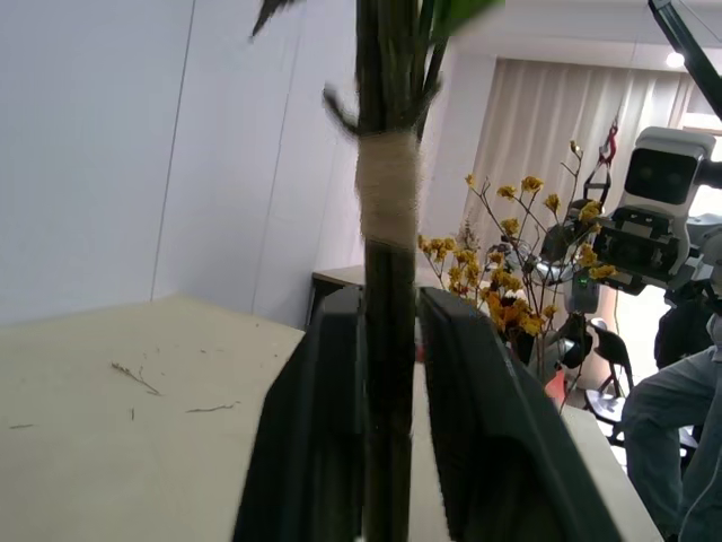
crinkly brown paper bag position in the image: Crinkly brown paper bag not visible
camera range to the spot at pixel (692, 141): 0.297 m
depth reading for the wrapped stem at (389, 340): 0.089 m
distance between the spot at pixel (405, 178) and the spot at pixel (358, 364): 0.036 m
